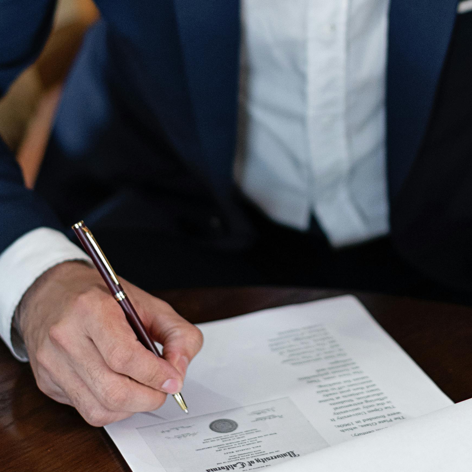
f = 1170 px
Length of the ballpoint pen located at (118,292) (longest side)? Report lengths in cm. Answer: I'd say 12.8 cm.
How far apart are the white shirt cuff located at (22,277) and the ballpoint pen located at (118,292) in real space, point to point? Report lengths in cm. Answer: roughly 10.6 cm
